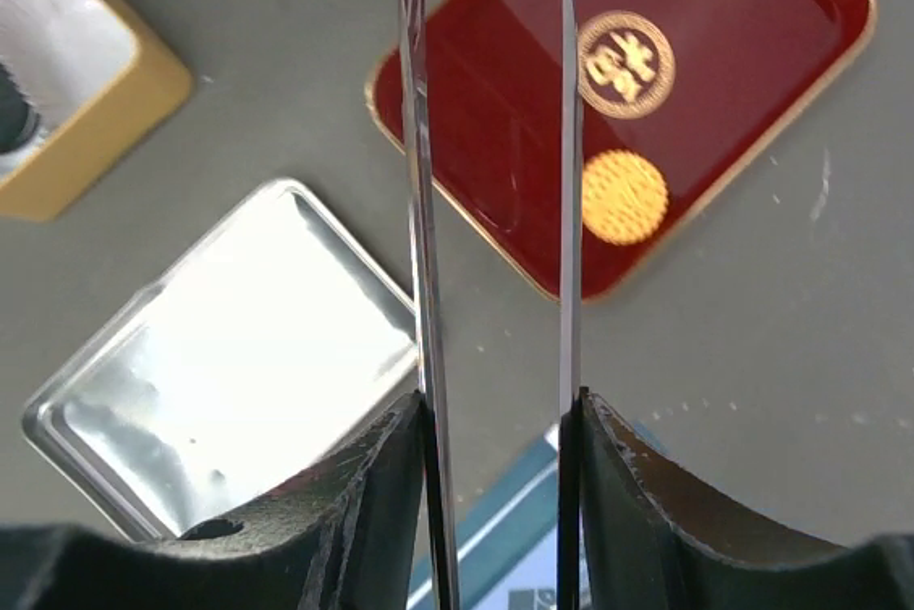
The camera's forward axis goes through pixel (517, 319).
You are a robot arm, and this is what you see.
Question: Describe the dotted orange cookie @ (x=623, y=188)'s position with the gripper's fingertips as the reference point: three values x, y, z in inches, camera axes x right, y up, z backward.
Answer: (2.3, 3.5, -7.2)

